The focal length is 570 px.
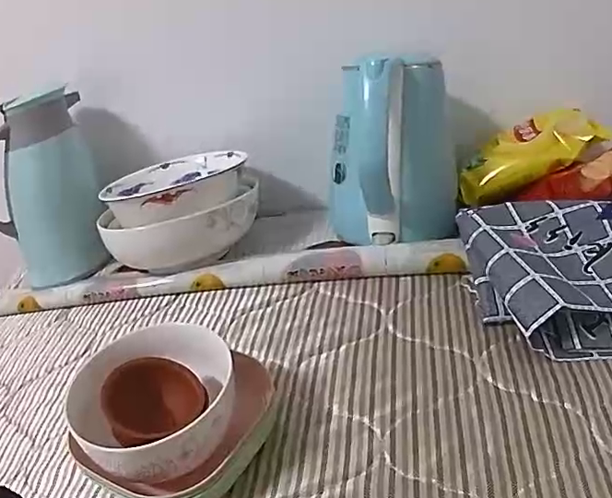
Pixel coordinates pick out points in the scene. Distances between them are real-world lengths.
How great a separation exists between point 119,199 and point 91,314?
130mm

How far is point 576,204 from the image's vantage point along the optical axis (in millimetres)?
504

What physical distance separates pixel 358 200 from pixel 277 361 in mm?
197

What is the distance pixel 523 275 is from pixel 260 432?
0.240 meters

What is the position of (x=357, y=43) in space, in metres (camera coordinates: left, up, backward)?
(-0.048, 0.255, -0.670)

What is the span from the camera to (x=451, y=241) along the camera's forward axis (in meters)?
0.556

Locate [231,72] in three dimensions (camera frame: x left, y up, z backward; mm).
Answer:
(103, 227, -701)

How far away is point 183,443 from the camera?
320mm

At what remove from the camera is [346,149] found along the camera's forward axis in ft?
1.929

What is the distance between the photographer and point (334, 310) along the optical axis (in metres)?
0.529

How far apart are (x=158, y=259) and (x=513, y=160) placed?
39.6cm

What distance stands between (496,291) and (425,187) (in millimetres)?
163

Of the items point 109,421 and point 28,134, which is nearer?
point 109,421

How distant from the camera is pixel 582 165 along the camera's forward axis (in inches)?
22.15

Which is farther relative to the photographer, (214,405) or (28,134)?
(28,134)

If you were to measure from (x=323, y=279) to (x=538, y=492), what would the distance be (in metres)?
0.320

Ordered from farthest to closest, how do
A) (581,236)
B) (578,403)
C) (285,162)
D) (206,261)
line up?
(285,162) → (206,261) → (581,236) → (578,403)

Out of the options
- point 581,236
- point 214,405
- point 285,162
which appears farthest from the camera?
point 285,162

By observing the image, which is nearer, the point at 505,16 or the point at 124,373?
the point at 124,373

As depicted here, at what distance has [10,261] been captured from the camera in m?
0.832

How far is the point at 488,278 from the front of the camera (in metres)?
0.485

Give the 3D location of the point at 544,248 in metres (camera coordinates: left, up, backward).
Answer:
(-0.214, 0.006, -0.487)

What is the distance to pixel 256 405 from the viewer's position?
37.3cm
